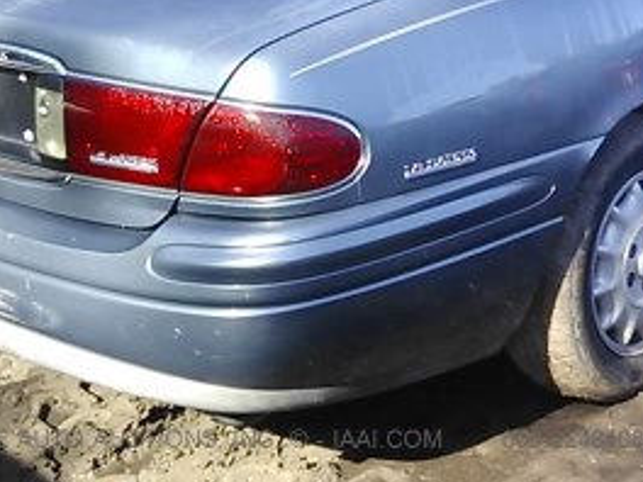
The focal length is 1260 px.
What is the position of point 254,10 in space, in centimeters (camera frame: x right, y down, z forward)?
(-14, -48, 265)

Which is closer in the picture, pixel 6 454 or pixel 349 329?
pixel 349 329

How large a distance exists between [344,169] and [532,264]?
1.98 ft

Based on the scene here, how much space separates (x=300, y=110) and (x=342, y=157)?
12 centimetres

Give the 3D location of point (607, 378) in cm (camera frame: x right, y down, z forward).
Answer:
(73, 35, 318)

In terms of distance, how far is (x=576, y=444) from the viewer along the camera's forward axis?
10.3 ft

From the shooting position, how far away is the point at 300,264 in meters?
2.48

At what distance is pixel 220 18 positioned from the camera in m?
2.64

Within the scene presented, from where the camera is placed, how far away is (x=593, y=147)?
9.61 feet

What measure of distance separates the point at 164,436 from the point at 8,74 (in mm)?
1023

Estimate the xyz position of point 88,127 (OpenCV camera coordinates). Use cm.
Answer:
(-47, -23, 266)

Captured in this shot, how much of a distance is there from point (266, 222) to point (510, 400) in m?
1.15

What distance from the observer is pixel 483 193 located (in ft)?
8.89

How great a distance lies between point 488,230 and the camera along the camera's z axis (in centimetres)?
274

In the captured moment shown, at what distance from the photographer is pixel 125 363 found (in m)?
2.71

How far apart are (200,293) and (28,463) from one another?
944 millimetres

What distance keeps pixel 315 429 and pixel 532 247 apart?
0.79m

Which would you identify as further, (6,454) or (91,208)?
(6,454)

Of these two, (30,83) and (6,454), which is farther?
(6,454)

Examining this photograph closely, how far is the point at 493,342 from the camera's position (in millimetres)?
2923

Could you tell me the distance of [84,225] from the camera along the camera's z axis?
8.95 feet
